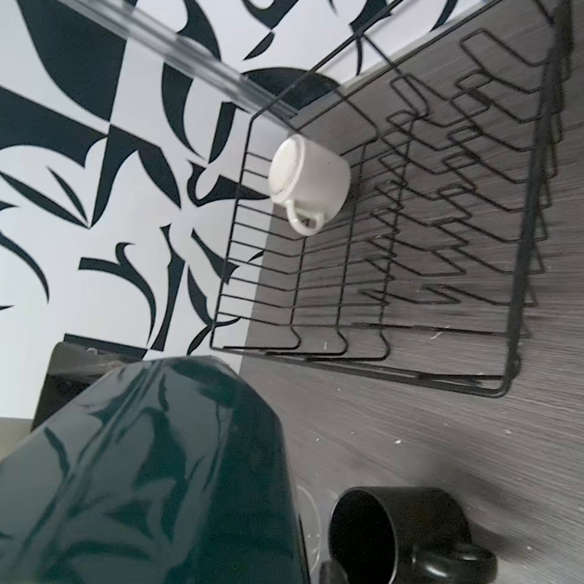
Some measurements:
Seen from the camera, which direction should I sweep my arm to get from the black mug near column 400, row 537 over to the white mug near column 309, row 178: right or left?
left

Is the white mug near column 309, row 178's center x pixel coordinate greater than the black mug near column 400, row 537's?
no

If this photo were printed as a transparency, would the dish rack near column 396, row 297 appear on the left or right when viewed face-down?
left

